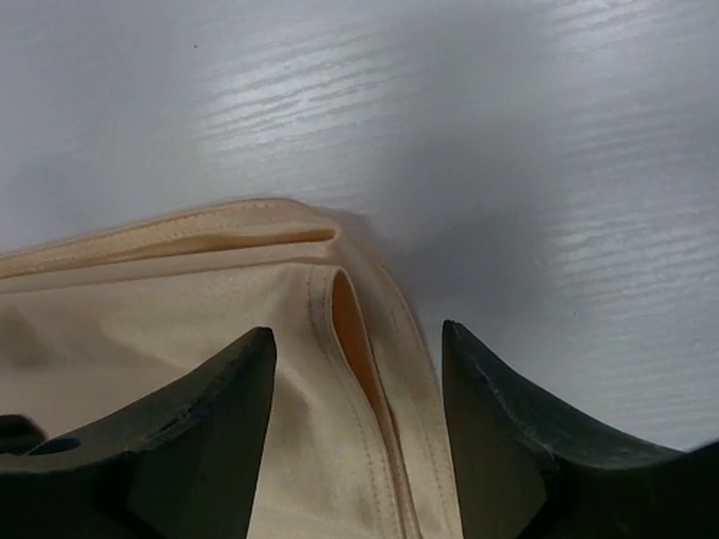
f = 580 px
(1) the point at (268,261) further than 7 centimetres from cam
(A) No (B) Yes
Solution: B
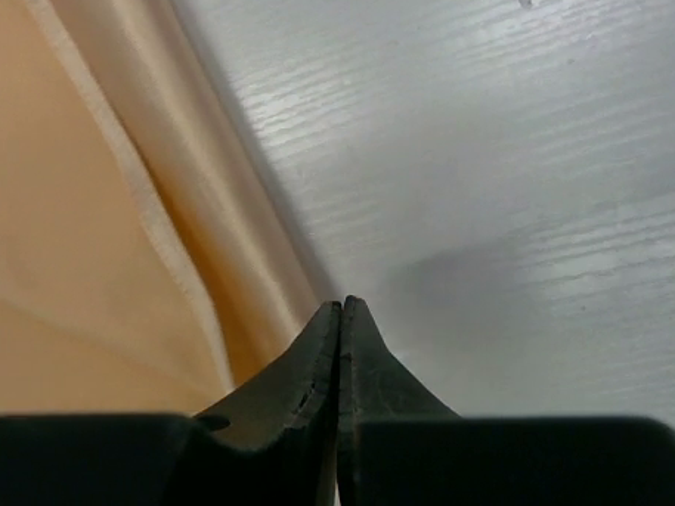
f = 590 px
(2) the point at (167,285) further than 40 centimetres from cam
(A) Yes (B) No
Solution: B
